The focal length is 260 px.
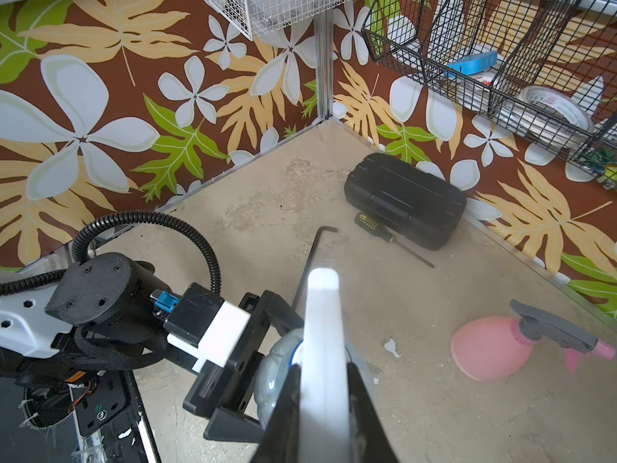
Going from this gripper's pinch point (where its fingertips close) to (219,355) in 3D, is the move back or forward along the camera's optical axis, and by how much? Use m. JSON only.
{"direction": "forward", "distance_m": 0.073}

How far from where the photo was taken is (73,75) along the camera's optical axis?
46.1 cm

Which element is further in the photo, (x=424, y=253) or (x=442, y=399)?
(x=424, y=253)

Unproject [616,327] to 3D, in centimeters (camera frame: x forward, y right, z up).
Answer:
(45.3, 57.0, -16.6)

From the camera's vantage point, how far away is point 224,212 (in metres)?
0.649

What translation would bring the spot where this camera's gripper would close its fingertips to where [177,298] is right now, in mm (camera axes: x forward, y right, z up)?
(88, -95, 7)

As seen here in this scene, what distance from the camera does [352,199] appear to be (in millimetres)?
599

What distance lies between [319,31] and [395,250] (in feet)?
1.847

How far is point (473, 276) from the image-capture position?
1.675 ft

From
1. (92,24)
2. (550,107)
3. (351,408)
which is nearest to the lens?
(351,408)

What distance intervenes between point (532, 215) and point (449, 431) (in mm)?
406

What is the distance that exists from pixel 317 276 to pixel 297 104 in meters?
0.784

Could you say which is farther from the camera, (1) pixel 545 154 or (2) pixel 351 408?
(1) pixel 545 154

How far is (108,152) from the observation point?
1.852 feet

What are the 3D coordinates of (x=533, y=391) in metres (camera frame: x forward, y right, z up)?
(0.401, 0.364, -0.241)

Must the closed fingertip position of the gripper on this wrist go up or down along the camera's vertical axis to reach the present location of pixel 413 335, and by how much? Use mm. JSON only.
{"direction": "down", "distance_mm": 125}

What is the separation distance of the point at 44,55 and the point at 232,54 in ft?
1.042

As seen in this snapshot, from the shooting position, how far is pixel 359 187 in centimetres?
56.9

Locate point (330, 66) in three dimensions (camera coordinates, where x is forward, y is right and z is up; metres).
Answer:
(0.746, 0.065, 0.443)

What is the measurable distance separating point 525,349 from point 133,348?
0.443 m

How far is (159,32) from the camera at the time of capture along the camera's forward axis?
49.5 centimetres

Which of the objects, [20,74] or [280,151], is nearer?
[20,74]

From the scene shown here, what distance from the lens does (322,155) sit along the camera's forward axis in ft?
2.402

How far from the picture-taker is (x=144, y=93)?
541 millimetres

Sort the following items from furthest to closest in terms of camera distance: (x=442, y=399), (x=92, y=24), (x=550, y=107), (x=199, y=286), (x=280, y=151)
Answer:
1. (x=280, y=151)
2. (x=92, y=24)
3. (x=442, y=399)
4. (x=550, y=107)
5. (x=199, y=286)

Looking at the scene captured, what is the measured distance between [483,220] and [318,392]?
668mm

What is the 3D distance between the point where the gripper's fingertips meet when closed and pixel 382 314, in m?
0.425
